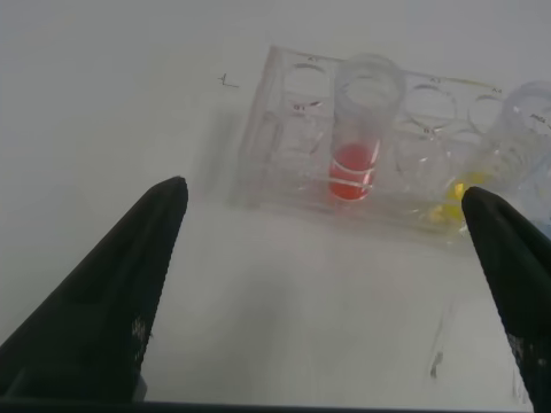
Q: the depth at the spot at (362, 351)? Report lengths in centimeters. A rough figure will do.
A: around 23 cm
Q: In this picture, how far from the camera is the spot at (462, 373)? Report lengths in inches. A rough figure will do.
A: around 9 in
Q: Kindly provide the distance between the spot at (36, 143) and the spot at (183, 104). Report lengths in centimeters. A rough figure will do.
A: around 12 cm
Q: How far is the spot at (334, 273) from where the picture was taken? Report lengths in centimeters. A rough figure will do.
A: around 25 cm
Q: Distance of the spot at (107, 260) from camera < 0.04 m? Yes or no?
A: no
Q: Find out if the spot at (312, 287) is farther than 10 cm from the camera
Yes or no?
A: yes
